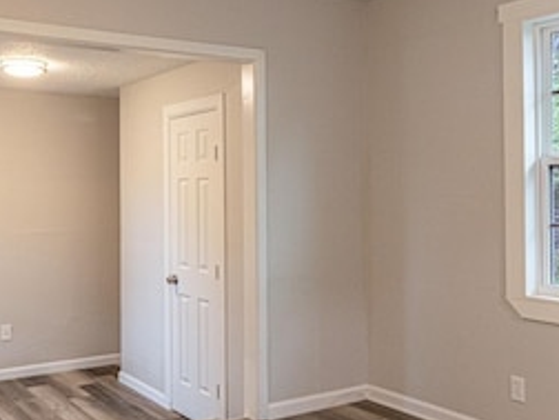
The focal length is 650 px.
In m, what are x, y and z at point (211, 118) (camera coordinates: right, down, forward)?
(-0.48, -0.61, 4.35)

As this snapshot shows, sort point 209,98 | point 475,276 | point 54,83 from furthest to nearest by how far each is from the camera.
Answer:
point 54,83 > point 209,98 > point 475,276

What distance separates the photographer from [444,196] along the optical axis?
383 cm

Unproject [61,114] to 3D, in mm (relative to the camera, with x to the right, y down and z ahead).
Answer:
(-2010, -869, 5704)

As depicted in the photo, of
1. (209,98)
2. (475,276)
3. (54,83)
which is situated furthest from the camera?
(54,83)

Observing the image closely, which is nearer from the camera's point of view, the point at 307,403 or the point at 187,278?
the point at 307,403

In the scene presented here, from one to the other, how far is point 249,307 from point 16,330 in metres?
2.71

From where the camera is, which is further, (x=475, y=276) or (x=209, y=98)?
(x=209, y=98)

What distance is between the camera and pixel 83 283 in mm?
5835

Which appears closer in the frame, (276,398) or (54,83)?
(276,398)

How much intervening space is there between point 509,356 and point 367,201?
127 centimetres

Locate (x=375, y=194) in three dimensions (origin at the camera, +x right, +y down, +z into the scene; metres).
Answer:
(0.58, -0.09, 4.24)

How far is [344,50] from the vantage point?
4.21m

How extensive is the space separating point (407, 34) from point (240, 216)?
4.85 ft

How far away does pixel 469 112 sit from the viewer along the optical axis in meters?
3.71

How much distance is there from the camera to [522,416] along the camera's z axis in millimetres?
3469

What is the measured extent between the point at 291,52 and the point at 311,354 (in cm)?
184

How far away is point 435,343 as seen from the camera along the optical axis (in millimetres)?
3878

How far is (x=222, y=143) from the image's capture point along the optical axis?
4.24 meters

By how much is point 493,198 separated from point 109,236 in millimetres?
3657

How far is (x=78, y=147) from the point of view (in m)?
5.82

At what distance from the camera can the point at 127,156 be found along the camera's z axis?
544 centimetres

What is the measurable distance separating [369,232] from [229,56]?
146 cm
